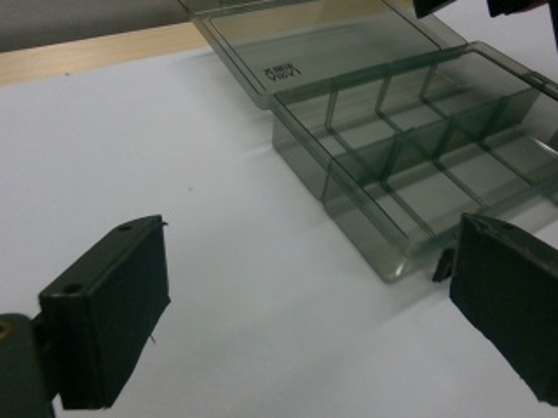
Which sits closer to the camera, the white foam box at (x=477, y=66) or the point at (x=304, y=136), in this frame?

I can't find the white foam box in this picture.

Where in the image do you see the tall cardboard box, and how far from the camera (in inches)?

I can't find the tall cardboard box in this picture.

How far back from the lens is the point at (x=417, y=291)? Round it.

8 inches

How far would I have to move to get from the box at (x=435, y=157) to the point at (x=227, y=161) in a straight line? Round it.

6 inches

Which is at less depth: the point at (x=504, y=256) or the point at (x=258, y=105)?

The point at (x=504, y=256)

